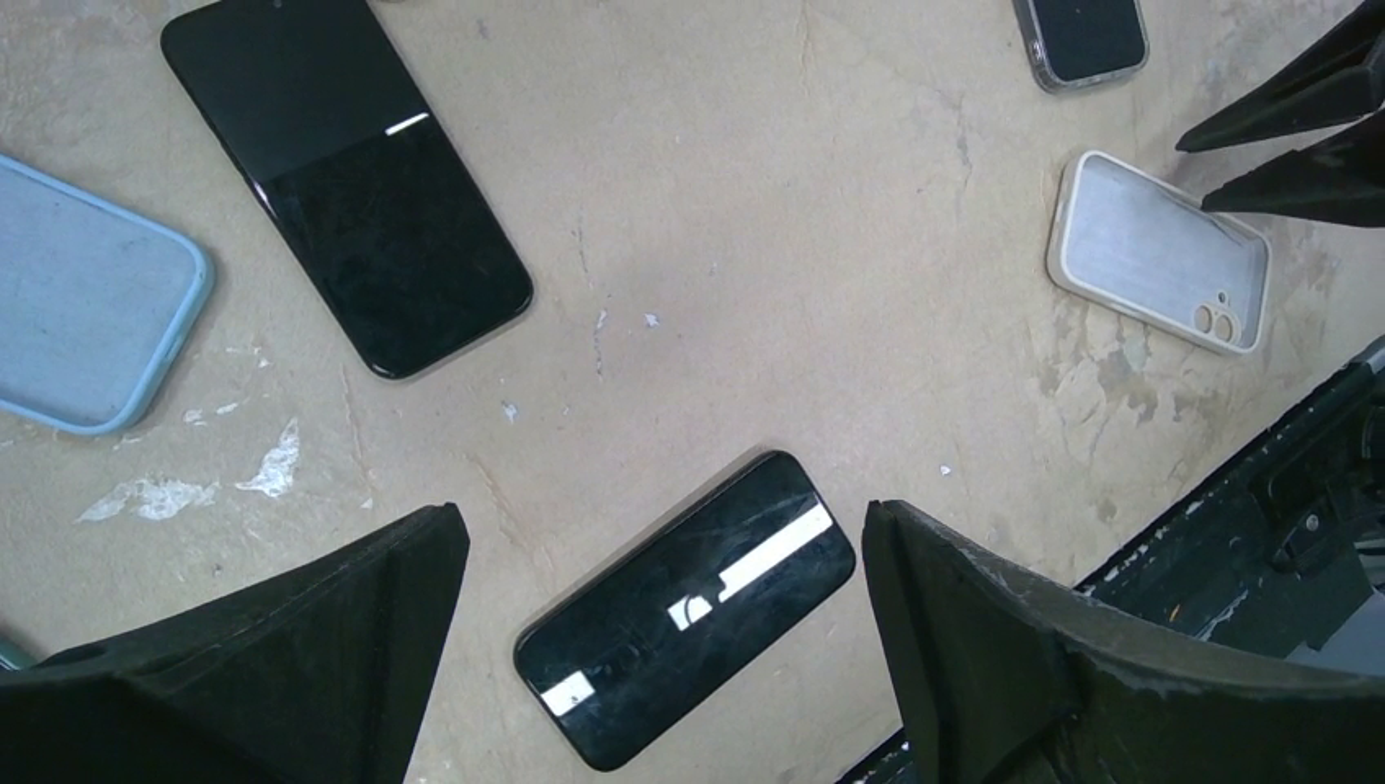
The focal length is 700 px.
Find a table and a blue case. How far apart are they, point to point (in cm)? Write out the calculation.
Table: pixel (662, 515), depth ≈ 30.4 cm
Blue case: pixel (84, 319), depth ≈ 23.8 cm
Gap in the image plane ≈ 20.9 cm
Depth gap = 30.4 − 23.8 = 6.6 cm
Total distance = √(gap in the image plane² + depth gap²) = √(20.9² + 6.6²) = 21.9 cm
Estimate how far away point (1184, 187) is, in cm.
40.3
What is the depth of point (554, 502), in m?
0.290
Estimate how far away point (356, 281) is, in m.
0.262
